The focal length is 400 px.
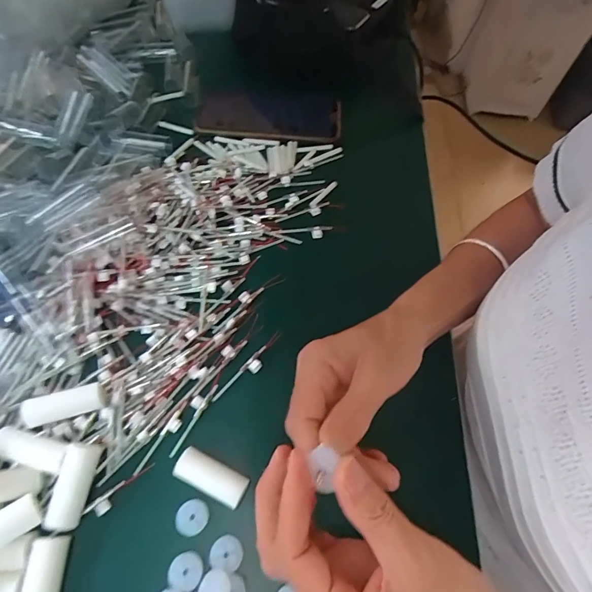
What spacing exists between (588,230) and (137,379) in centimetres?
31.8

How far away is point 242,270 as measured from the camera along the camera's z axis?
37.5 centimetres

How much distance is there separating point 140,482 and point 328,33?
511mm

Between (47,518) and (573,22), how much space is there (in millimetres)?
1786

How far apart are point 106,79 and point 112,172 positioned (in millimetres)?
137

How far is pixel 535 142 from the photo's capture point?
1812 millimetres

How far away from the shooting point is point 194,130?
1.472ft

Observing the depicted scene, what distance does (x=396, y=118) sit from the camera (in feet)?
1.588

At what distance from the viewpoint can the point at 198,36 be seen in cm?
53.1

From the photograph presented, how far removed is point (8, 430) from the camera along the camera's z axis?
27.8cm

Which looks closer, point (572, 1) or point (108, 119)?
point (108, 119)

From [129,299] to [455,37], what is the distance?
5.650 feet

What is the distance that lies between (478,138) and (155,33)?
3.922 ft

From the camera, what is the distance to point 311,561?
0.186 m

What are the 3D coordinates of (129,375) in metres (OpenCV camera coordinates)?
(-0.132, 0.063, 0.316)

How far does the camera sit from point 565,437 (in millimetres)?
207

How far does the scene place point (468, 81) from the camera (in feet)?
5.071

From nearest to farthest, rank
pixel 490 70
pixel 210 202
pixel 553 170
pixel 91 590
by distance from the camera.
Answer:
pixel 91 590 → pixel 553 170 → pixel 210 202 → pixel 490 70

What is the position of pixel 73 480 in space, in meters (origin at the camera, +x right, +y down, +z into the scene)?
(-0.148, 0.123, 0.267)

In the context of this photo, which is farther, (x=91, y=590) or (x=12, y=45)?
(x=12, y=45)

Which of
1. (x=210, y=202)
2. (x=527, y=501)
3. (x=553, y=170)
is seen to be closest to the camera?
(x=527, y=501)

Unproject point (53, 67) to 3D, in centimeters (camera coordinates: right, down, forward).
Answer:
(-26.0, -24.4, 42.9)

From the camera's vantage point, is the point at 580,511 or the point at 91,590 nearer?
the point at 580,511
